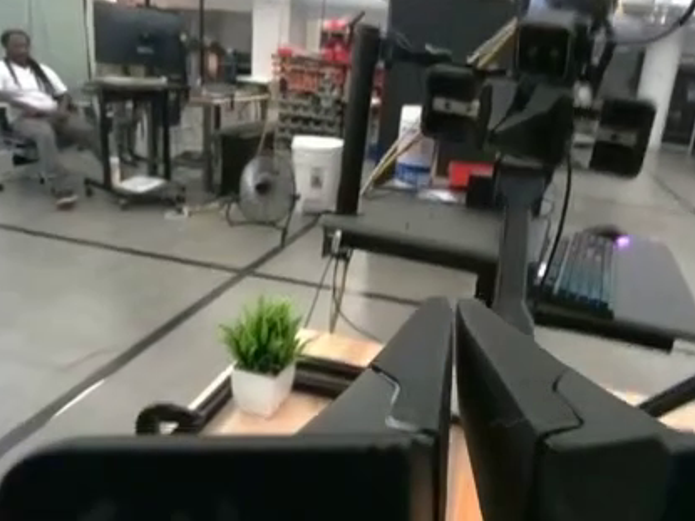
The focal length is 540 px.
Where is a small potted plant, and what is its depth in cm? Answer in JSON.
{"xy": [262, 340], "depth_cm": 70.1}
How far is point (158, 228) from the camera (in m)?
3.677
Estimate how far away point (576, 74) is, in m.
0.443
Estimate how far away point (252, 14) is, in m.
4.727
